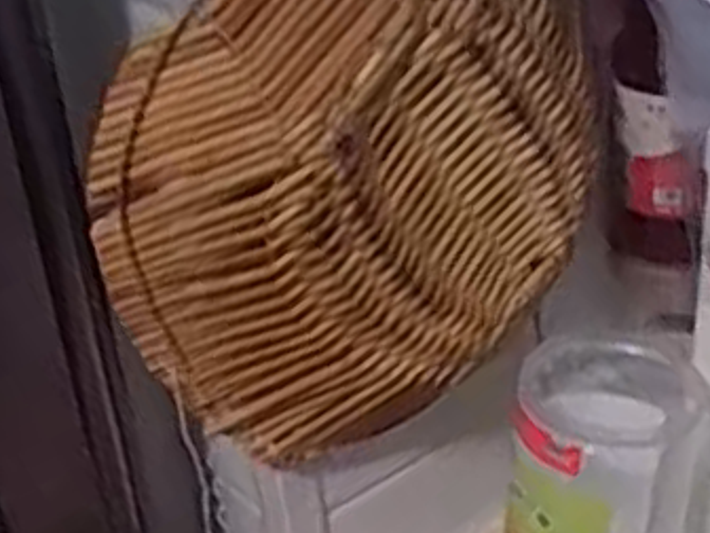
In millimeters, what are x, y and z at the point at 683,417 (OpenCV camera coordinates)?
(179, 82, 704)

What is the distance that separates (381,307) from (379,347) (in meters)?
0.03

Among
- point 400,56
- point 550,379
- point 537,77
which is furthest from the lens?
point 550,379

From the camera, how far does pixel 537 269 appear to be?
0.70m

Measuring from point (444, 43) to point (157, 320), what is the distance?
0.622 feet

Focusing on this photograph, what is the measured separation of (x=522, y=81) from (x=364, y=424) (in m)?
0.21

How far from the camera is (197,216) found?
23.35 inches

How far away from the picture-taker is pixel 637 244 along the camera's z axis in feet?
2.61

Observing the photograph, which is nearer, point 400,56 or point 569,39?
point 400,56

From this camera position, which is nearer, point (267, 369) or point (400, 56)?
point (400, 56)

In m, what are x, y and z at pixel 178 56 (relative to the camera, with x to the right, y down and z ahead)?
(-0.077, -0.092, 0.581)

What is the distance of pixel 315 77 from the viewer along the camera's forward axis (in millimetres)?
586

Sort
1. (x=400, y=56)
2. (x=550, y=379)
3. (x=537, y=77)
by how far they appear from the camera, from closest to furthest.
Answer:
(x=400, y=56) → (x=537, y=77) → (x=550, y=379)

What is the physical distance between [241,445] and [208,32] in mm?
228

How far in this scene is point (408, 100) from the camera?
597 mm

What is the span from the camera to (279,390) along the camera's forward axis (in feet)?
2.21

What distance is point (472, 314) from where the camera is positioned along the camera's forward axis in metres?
0.68

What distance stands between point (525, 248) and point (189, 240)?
7.42 inches

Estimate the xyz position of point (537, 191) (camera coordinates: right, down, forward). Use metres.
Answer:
(0.095, -0.039, 0.677)

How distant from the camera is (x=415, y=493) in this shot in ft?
2.57

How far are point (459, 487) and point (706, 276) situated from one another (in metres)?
0.21

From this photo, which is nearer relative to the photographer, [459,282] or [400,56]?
[400,56]

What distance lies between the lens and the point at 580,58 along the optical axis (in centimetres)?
67.8
